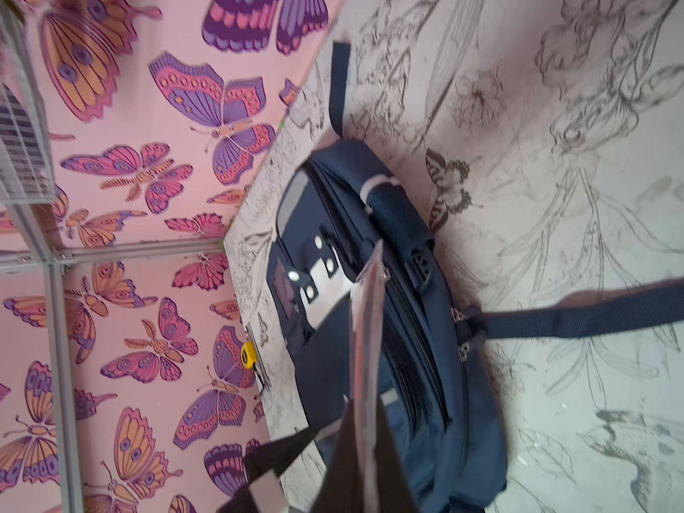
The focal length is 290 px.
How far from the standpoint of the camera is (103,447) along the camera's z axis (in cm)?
69.6

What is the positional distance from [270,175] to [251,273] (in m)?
0.267

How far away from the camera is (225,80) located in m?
0.494

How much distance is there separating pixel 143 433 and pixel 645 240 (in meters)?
0.967

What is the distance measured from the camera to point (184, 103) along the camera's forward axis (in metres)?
0.511

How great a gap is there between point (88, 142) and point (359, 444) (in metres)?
0.672

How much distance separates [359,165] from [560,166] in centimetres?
18.5

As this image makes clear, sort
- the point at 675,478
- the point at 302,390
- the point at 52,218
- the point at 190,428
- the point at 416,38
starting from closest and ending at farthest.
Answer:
the point at 675,478
the point at 416,38
the point at 302,390
the point at 52,218
the point at 190,428

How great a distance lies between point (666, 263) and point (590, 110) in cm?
11.5

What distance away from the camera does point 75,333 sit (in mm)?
745

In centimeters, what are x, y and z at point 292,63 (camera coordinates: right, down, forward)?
(-8.3, -31.1, 49.8)

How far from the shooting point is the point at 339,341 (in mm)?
334

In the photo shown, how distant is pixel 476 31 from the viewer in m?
0.263

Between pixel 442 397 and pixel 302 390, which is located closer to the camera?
pixel 442 397

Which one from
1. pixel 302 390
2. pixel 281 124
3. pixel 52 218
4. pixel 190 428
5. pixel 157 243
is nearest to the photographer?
pixel 302 390

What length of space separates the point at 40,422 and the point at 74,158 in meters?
0.531

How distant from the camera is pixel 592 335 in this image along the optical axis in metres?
0.214

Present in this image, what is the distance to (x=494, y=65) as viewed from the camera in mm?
252

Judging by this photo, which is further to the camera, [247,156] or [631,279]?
[247,156]

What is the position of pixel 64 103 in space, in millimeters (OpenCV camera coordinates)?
(-411, -213, 456)

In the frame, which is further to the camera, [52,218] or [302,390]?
[52,218]

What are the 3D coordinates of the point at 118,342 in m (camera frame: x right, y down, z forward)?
(-0.560, 0.204, 0.779)

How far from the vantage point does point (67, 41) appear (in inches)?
15.28
